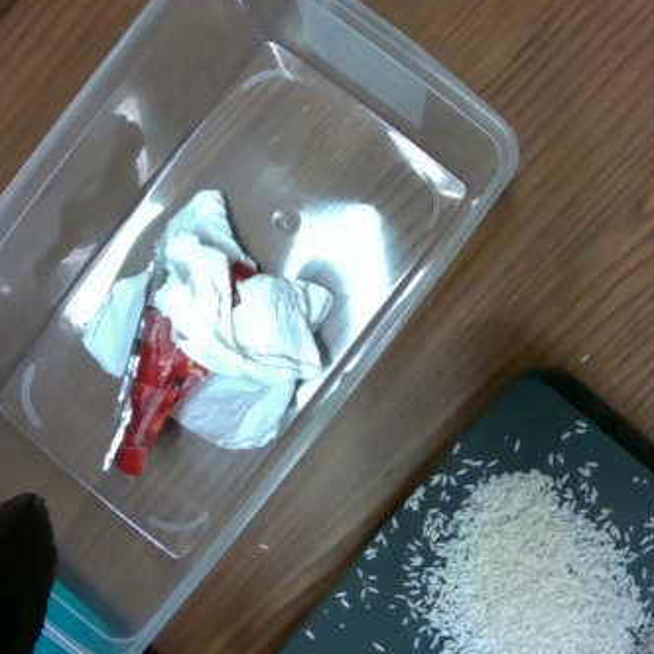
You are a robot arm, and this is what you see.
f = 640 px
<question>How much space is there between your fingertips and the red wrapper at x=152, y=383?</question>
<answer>Something like 28.8 cm.</answer>
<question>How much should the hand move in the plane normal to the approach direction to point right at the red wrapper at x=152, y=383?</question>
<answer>Move the gripper 11.6 cm to the left and 12.2 cm down.</answer>
